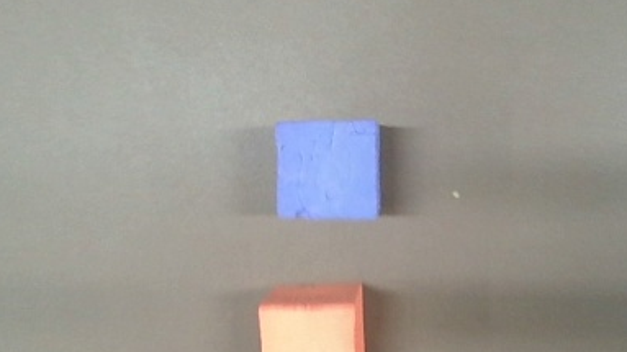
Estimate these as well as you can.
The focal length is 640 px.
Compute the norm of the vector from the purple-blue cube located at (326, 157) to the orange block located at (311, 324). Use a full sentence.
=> Measured in 3D, the distance from the purple-blue cube located at (326, 157) to the orange block located at (311, 324) is 105 millimetres.
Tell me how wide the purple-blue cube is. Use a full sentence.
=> The breadth of the purple-blue cube is about 61 millimetres.
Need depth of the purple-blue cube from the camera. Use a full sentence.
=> Along the camera's viewing axis, the purple-blue cube is 382 millimetres out.
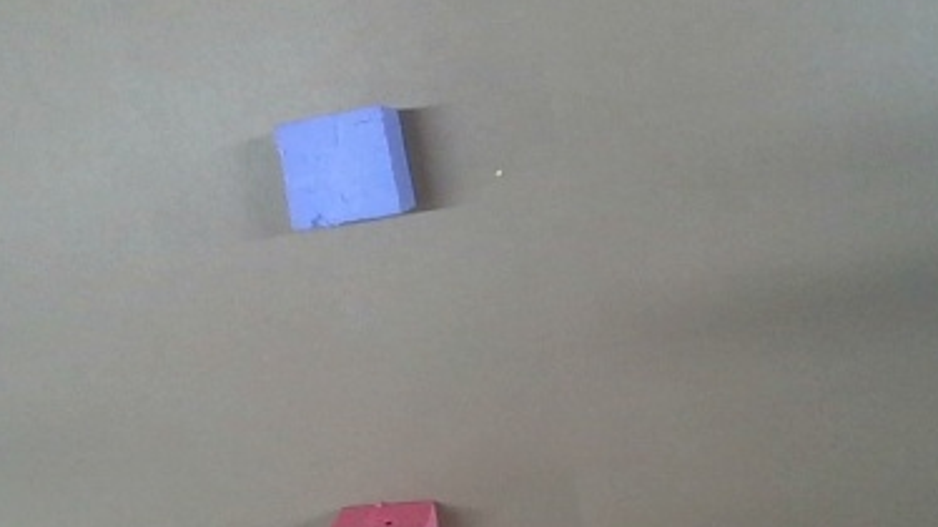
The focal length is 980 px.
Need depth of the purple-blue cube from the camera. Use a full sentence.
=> Along the camera's viewing axis, the purple-blue cube is 526 millimetres out.
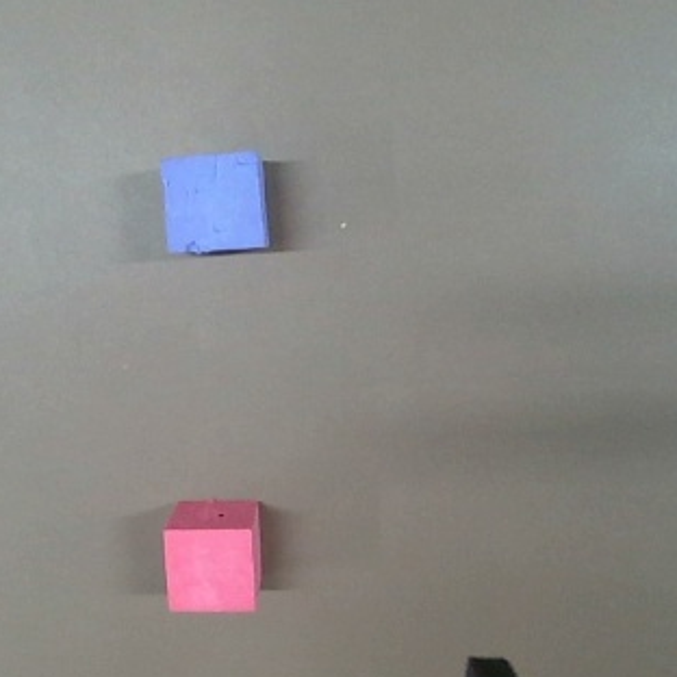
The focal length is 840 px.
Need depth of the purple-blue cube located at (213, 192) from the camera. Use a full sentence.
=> Along the camera's viewing axis, the purple-blue cube located at (213, 192) is 523 millimetres out.
